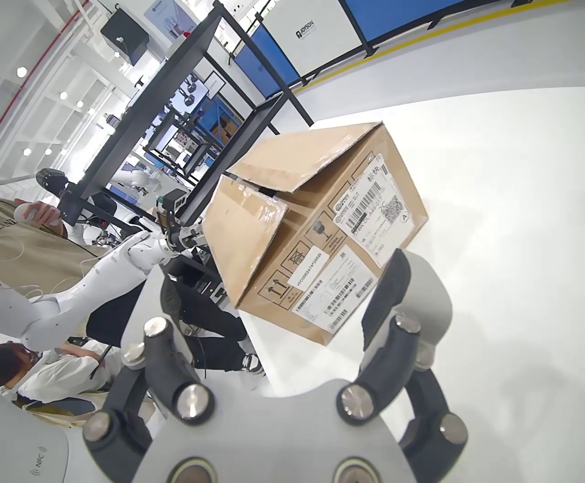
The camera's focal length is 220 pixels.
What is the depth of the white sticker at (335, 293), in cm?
26.4
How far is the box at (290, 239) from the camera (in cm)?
21.2
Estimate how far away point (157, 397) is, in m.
0.064
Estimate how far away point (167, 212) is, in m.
0.520
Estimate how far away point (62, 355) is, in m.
0.882
